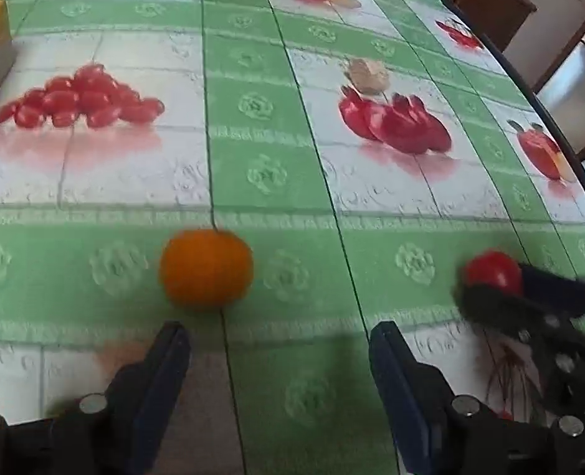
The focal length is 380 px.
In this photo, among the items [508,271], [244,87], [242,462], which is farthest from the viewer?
[244,87]

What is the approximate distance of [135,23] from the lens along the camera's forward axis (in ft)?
0.696

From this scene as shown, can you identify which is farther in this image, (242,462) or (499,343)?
(499,343)

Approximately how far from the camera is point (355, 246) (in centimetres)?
17.3

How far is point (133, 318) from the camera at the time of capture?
4.94 inches

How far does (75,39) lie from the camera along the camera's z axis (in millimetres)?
189

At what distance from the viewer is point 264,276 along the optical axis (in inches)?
5.95

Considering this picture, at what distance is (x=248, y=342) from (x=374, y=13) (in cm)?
34.7

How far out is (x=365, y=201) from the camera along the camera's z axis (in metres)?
0.189

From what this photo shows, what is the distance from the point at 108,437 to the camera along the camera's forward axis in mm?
67

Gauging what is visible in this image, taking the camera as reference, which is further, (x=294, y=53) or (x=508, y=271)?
(x=294, y=53)

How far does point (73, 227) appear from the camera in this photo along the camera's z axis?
0.440 feet

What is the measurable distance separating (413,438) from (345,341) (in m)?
0.071

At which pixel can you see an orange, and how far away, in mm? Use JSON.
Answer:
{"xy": [206, 266], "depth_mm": 116}

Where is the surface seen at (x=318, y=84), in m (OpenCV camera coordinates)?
(0.017, -0.097, 0.229)

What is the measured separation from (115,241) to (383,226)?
12.3cm

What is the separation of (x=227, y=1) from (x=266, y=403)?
28.3 cm

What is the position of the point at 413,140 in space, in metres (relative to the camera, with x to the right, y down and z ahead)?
(0.078, -0.062, 0.231)
